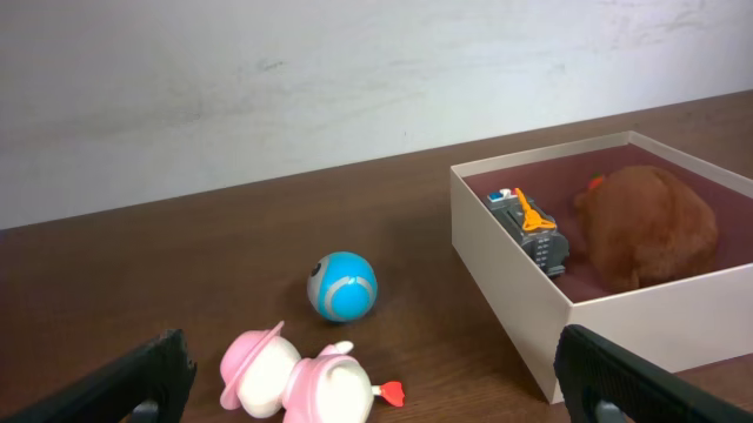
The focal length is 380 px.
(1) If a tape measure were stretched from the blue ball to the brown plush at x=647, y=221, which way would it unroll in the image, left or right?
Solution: Right
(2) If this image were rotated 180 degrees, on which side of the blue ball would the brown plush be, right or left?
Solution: Left
